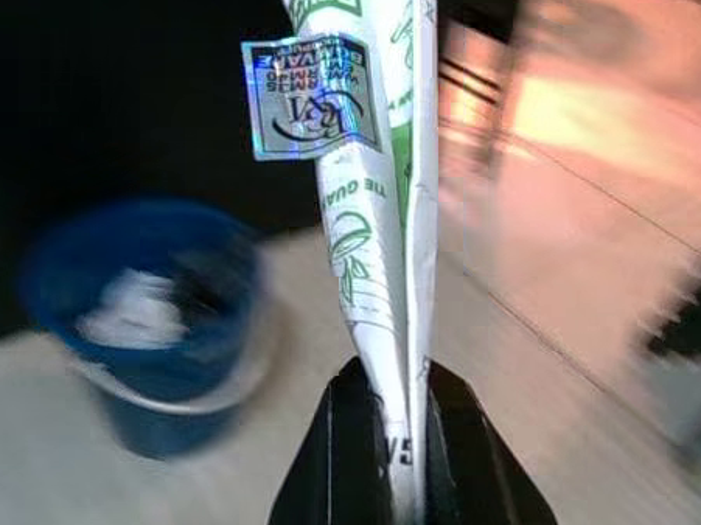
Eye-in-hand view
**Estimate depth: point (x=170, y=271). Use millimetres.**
973 millimetres

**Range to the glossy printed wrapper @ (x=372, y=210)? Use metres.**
0.100 metres

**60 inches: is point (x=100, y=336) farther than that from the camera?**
No

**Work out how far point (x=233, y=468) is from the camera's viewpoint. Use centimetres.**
92.1 centimetres

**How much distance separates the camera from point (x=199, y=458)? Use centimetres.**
92.6 centimetres

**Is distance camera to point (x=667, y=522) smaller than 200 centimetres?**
Yes

